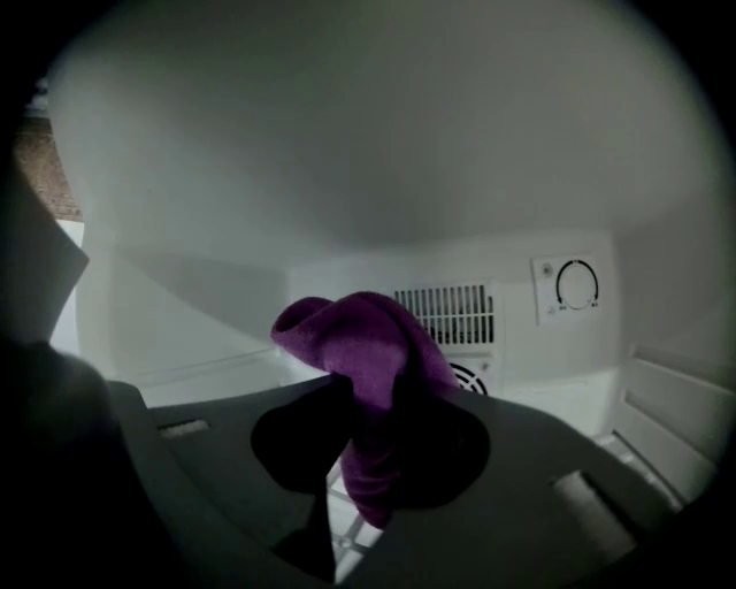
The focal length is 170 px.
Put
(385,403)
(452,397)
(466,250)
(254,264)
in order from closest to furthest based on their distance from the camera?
1. (452,397)
2. (385,403)
3. (466,250)
4. (254,264)

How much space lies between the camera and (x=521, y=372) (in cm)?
9.9

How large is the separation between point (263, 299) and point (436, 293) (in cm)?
16.8

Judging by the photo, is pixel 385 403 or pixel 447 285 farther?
pixel 447 285

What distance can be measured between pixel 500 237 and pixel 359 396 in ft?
0.474

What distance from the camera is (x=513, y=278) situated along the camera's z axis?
106 millimetres

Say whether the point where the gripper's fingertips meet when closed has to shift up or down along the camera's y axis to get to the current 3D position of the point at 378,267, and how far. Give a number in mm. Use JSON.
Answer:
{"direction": "up", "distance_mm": 73}

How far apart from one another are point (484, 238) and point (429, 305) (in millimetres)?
66

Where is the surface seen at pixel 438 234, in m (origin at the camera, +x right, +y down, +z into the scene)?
(0.047, -0.041, 0.118)

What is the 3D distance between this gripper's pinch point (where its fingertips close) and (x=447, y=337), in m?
0.068

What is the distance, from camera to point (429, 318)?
0.424 feet

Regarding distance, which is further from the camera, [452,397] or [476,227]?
[476,227]

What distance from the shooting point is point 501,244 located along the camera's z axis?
109 mm

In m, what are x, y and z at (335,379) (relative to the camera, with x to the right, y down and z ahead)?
(-0.020, 0.047, 0.086)

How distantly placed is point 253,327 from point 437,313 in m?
0.172

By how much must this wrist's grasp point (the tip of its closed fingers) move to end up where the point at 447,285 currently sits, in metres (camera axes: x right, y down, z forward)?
(0.063, -0.057, 0.018)

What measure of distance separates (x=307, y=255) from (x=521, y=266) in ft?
0.575

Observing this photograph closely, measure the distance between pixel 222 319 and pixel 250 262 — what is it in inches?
2.31

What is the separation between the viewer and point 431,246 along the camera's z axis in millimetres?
128

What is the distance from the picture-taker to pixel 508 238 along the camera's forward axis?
106mm

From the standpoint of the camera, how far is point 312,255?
15.2 centimetres

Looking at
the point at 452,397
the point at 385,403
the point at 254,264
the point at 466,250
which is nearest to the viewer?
the point at 452,397

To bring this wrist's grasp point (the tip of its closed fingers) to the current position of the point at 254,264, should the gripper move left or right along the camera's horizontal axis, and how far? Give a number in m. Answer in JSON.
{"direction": "left", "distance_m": 0.110}

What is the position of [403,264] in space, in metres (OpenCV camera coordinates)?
(0.024, -0.022, 0.137)

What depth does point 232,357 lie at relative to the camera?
0.428 ft

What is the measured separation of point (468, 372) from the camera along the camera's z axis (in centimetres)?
11.4

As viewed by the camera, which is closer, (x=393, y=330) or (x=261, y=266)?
(x=393, y=330)
